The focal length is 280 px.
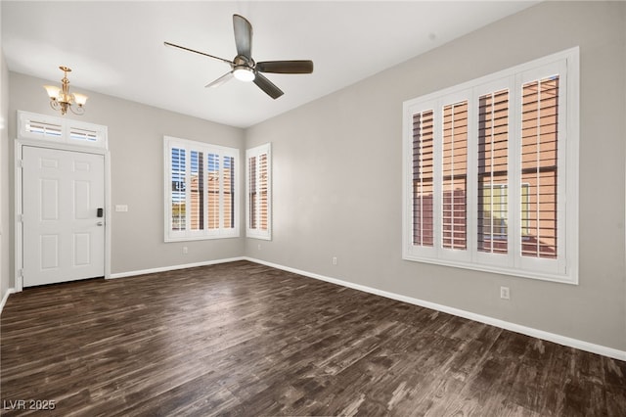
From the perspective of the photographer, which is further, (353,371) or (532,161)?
(532,161)

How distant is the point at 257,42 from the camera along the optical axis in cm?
329

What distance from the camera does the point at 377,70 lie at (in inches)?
156

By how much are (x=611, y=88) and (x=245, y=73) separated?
127 inches

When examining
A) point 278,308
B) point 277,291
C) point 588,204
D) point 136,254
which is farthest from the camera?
point 136,254

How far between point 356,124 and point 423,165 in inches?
51.8

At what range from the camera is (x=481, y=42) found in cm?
304

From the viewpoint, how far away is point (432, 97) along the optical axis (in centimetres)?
339

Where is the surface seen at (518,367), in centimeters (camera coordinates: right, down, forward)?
(161, 124, 215)

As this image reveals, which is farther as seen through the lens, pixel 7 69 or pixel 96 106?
pixel 96 106

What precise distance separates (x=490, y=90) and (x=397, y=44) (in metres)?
1.20

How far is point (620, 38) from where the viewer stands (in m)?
2.27

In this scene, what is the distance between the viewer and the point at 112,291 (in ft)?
13.6

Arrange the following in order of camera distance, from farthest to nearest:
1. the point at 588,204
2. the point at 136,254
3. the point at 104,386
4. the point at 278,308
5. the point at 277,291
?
the point at 136,254, the point at 277,291, the point at 278,308, the point at 588,204, the point at 104,386

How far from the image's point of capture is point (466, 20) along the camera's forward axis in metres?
2.91

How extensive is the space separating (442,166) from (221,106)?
13.7 ft

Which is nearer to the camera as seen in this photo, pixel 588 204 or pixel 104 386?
pixel 104 386

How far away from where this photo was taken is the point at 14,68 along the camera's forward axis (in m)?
3.94

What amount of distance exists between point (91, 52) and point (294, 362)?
439 centimetres

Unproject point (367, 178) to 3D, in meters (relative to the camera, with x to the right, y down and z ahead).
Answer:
(0.82, -0.45, 4.15)

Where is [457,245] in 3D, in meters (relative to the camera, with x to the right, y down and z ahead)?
(1.68, 0.43, 3.19)

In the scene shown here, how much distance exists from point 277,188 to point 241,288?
2.32m

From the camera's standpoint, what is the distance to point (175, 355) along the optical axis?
230 cm
